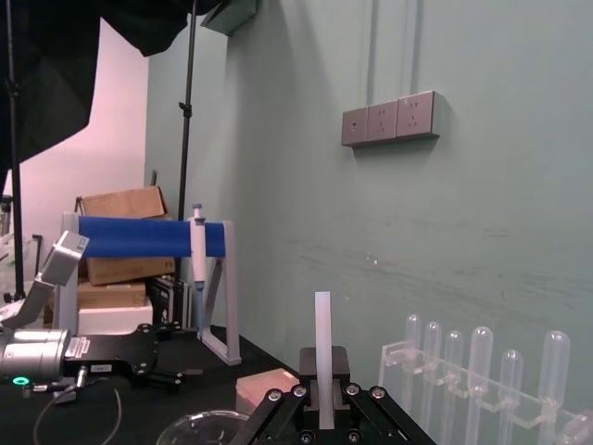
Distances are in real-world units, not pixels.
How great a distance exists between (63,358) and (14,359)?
0.141ft

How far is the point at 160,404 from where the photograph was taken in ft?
1.79

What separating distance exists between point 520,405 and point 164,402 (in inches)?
19.17

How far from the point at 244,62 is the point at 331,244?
34.25 inches

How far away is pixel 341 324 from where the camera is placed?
996 mm

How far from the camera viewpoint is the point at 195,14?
3.842 ft

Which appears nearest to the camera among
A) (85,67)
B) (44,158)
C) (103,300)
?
(85,67)

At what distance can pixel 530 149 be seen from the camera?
63.2 cm

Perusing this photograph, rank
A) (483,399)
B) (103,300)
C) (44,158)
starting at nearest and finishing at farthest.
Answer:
(483,399) → (103,300) → (44,158)

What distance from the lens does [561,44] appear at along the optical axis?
1.963 ft

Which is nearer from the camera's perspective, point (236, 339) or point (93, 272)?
point (236, 339)

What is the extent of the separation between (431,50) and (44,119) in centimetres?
113.3

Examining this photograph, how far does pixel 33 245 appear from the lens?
220.6 centimetres

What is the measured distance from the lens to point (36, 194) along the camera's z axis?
7.192 ft

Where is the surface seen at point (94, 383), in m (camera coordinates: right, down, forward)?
(-0.335, 0.252, 0.587)

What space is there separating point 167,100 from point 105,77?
0.52 meters

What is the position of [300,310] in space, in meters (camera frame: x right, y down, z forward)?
(0.002, 0.255, 1.139)

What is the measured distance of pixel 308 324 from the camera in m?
1.11

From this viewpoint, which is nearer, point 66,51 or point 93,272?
point 66,51

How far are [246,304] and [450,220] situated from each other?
2.910 ft

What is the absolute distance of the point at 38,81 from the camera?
3.662 ft

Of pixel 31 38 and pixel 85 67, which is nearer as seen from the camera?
pixel 31 38

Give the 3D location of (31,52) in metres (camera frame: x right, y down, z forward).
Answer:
(-0.816, -0.536, 1.101)
